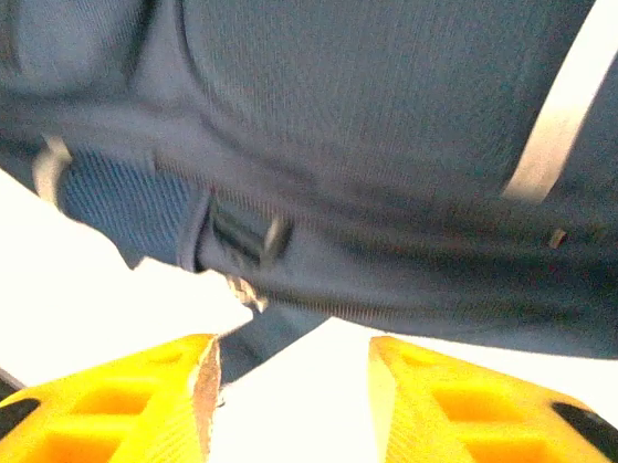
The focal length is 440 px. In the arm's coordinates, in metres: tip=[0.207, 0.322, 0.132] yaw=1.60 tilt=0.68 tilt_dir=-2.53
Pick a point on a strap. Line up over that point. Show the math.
Strap: at (261, 339)
Spot straight below the gripper: (393, 296)
Gap right in the image: about -0.066 m
Gap up in the image: about -0.025 m
Image right, in the arm's axes = (cos(yaw), sin(yaw)) = (cos(1.60), sin(1.60)) = (-0.029, 1.000)
Image up, in the arm's axes = (-sin(yaw), cos(yaw)) = (-1.000, -0.029)
Move = gap right * image right + gap up * image up = -0.066 * (-0.029, 1.000) + (-0.025) * (-1.000, -0.029) = (0.027, -0.065) m
Target = tip + move = (0.207, 0.322) + (0.027, -0.065) = (0.234, 0.257) m
Distance to move = sqrt(0.027^2 + (-0.065)^2) = 0.070 m
Lined up to begin with (within 0.02 m)? 0.070 >= 0.02, so no
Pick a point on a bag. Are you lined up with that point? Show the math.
Bag: at (355, 102)
Spot straight below the gripper: (393, 296)
Gap right in the image: about 0.007 m, ignoring height (the point only appears left of the landing spot because of the viewpoint)
Gap up in the image: about 0.063 m
Image right, in the arm's axes = (cos(yaw), sin(yaw)) = (cos(1.60), sin(1.60)) = (-0.029, 1.000)
Image up, in the arm's axes = (-sin(yaw), cos(yaw)) = (-1.000, -0.029)
Move = gap right * image right + gap up * image up = 0.007 * (-0.029, 1.000) + 0.063 * (-1.000, -0.029) = (-0.063, 0.005) m
Target = tip + move = (0.207, 0.322) + (-0.063, 0.005) = (0.144, 0.327) m
Distance to move = sqrt((-0.063)^2 + 0.005^2) = 0.063 m
Lined up (within 0.02 m)? 0.063 >= 0.02, so no
